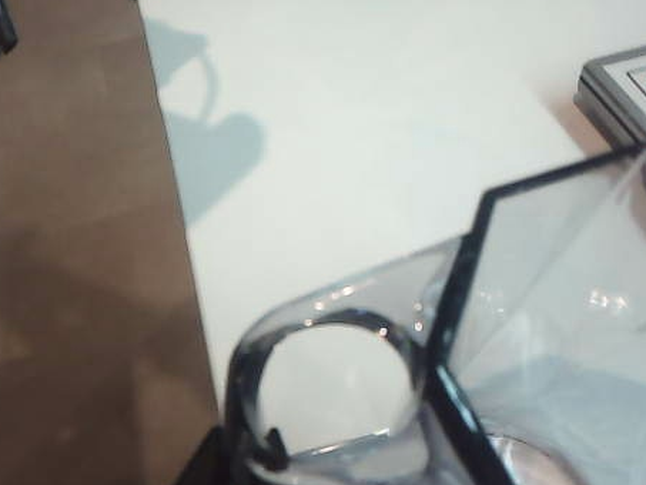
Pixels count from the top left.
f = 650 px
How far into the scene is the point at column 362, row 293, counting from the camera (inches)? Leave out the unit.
8.8
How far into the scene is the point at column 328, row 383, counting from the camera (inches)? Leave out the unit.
8.0
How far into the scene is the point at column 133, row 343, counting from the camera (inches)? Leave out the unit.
39.6
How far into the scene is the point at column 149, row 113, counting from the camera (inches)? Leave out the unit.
55.8
